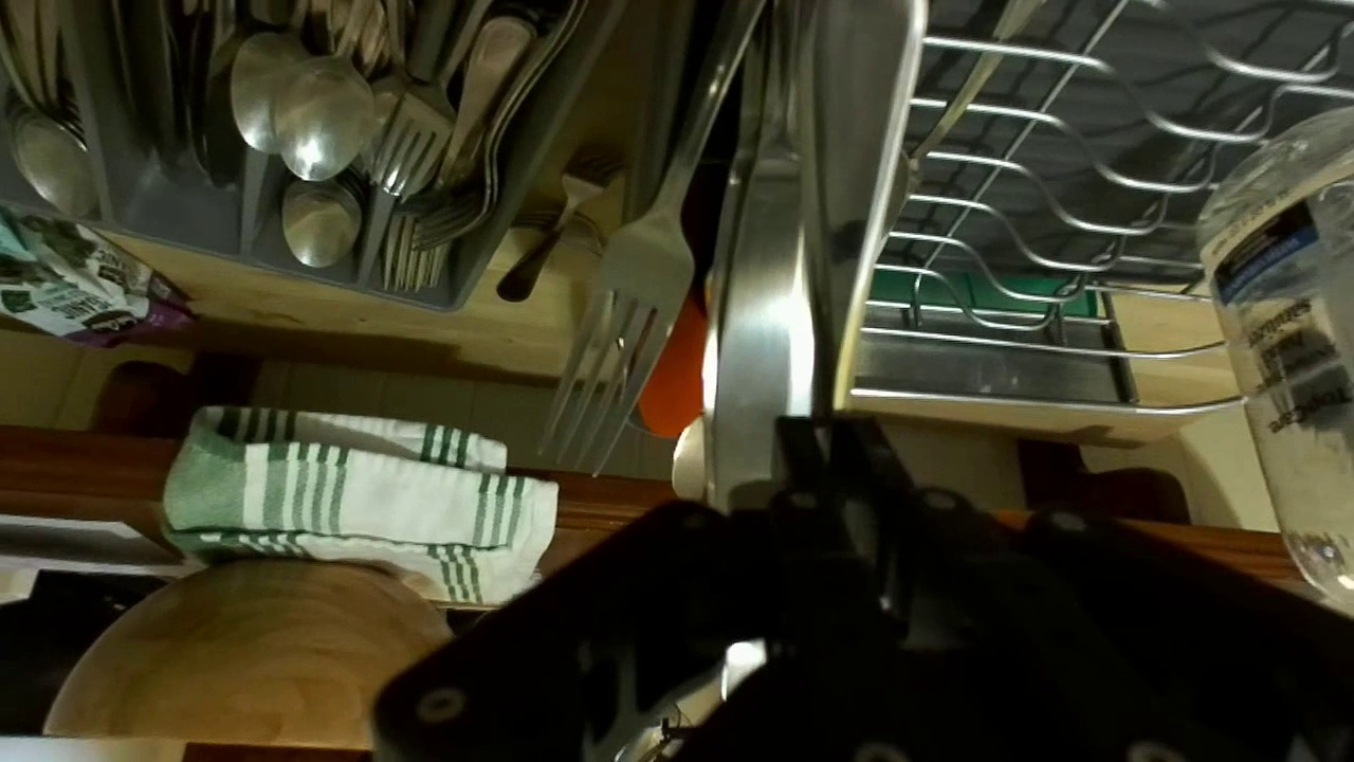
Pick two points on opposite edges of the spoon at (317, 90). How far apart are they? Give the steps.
Real size ≈ 3.8 cm
Edge pixels: (276, 92), (370, 89)
Size in pixels = √((370 - 276)² + (92 - 89)²) = 94 px
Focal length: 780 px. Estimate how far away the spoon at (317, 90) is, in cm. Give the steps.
Distance = focal length · real size / size in pixels = 780 · 3.8 / 94 = 31.5 cm
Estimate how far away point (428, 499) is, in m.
0.494
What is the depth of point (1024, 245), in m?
0.398
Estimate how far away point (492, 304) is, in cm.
54.6
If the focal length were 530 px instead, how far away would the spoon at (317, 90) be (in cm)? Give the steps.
Distance = focal length · real size / size in pixels = 530 · 3.8 / 94 = 21.4 cm
